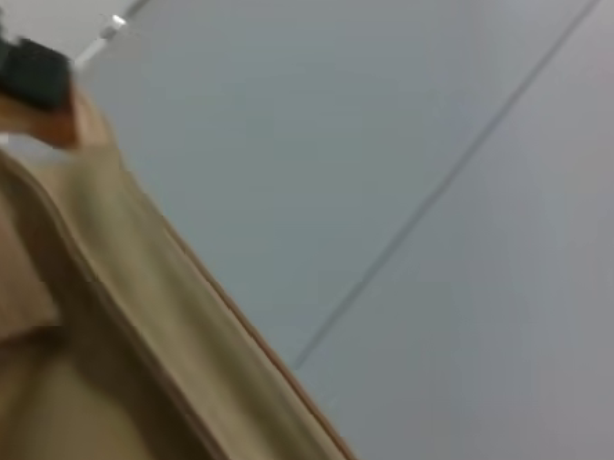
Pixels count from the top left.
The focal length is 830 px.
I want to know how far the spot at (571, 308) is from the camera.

Roughly 515 millimeters.

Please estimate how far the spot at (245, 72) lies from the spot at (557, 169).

Roughly 287 millimeters.

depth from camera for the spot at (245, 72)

Roughly 728 millimeters.

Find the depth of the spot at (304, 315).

Roughly 579 millimeters.

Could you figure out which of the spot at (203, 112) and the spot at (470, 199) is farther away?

The spot at (203, 112).

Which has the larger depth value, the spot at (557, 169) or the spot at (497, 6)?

The spot at (497, 6).

